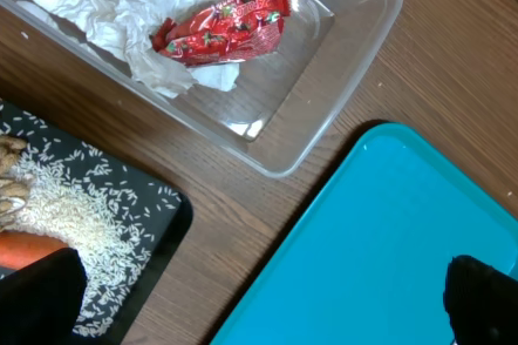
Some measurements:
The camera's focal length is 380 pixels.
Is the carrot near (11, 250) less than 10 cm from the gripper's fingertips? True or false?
false
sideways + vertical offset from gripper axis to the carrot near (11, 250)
21.7 cm to the left; 15.7 cm down
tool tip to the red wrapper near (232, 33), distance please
approximately 24.3 cm
